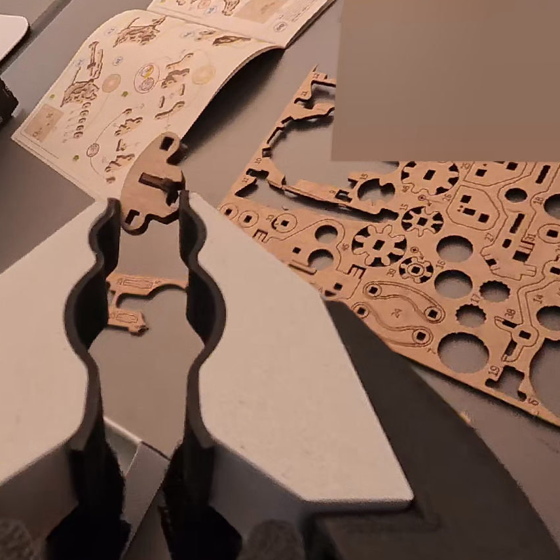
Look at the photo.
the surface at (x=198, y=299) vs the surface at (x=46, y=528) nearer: surface at (x=46, y=528)
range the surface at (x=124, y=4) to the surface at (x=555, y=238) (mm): 359
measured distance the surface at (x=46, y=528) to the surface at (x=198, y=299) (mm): 49
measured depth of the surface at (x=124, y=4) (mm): 408
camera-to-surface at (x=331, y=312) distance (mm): 98
